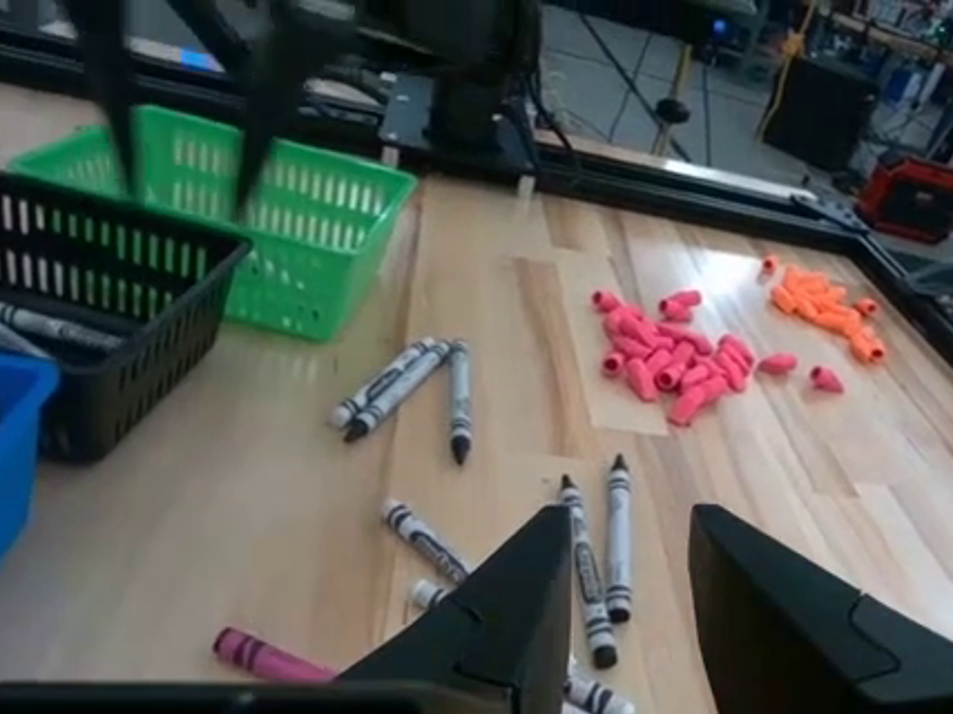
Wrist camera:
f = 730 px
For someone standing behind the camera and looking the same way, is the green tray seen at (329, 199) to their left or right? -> left
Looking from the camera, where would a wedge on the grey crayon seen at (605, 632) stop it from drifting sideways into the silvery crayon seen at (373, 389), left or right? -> left
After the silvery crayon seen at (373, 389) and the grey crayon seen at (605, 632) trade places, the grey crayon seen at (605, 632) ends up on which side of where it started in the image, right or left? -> left
